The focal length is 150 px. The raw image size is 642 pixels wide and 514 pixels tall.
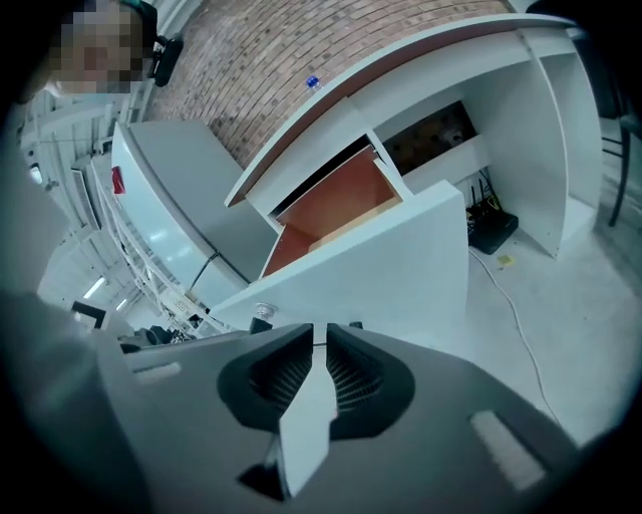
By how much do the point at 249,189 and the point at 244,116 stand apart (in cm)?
77.1

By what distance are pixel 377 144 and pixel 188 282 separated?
967 mm

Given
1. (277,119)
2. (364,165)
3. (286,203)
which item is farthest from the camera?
(277,119)

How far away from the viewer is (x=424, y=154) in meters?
0.58

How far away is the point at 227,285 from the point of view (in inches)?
20.90

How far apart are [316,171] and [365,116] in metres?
0.14

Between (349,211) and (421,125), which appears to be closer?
(349,211)

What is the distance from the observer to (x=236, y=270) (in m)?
0.55

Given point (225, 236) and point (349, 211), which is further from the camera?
point (225, 236)

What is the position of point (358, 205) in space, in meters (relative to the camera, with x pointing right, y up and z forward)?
(0.090, 0.107, 0.348)

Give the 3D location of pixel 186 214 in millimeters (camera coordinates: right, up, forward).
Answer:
(-503, 136, 456)

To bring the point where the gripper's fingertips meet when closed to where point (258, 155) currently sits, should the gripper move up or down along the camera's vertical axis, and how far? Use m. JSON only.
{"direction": "up", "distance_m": 0.227}

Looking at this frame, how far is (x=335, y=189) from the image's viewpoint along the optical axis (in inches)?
12.86

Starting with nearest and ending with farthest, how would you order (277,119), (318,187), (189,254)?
(318,187) → (189,254) → (277,119)

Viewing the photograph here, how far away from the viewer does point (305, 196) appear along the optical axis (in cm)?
34.6

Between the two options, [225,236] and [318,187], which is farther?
[225,236]

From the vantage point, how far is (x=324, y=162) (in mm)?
278

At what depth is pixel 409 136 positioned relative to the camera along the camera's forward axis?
557 mm

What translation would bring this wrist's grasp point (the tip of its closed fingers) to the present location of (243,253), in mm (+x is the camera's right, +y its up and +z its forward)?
(-319, 41, 499)

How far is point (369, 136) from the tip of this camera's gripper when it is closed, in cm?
30.5

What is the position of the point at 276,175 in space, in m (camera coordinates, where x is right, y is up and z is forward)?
(-0.098, 0.168, 0.314)

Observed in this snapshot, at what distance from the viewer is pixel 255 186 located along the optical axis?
339mm

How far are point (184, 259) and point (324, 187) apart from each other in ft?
2.13

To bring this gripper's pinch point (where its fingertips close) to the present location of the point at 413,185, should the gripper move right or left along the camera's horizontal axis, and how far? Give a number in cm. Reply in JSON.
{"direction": "right", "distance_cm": 44.2}

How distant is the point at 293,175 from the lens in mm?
306

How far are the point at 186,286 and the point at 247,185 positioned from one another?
793 mm

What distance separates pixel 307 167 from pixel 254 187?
5.69 inches
